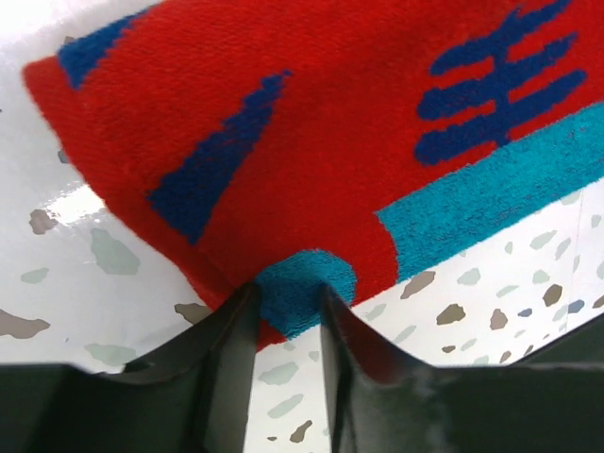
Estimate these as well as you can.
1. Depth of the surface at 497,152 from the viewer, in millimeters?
Estimated at 141 mm.
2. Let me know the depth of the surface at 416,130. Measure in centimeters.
The camera is 12.7 cm from the surface at 416,130.
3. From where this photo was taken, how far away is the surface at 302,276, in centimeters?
13.9 cm, roughly.
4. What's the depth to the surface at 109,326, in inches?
Maybe 5.5 in.
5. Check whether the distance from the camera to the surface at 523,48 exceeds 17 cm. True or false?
False.
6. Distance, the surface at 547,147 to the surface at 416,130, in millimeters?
Estimated: 63 mm.
